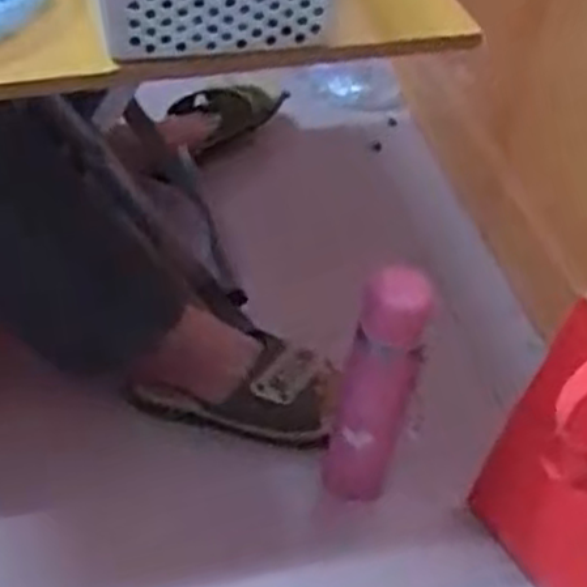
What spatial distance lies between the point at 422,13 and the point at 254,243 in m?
0.813

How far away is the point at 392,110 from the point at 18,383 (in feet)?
2.326

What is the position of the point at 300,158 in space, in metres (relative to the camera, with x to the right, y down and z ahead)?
(0.009, -0.206, 1.498)

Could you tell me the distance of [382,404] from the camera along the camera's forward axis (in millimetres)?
1017

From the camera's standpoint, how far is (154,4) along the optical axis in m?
0.654

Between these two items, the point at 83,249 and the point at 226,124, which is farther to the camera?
the point at 226,124

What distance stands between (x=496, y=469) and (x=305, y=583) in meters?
0.224

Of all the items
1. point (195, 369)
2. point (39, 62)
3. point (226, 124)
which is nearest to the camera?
point (39, 62)

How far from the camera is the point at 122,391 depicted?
1.066m

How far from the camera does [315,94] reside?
153.6 cm

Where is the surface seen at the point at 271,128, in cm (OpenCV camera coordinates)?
(-3.4, -25.2, 148.8)

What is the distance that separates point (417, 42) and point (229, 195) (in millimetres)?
769

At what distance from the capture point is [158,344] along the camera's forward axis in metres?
1.040

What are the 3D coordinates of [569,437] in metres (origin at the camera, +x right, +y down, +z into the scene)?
(0.213, 0.111, 0.785)

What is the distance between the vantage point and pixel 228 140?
145.0 centimetres

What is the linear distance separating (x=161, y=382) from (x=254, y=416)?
0.108m

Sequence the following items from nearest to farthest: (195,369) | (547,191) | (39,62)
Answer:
(39,62) → (195,369) → (547,191)

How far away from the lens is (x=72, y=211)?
1015mm

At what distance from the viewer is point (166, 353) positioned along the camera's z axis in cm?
104.4

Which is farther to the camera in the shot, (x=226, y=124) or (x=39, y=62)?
(x=226, y=124)

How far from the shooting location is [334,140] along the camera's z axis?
1.500 metres

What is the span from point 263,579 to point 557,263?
1.698 ft

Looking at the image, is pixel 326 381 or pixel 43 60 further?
pixel 326 381
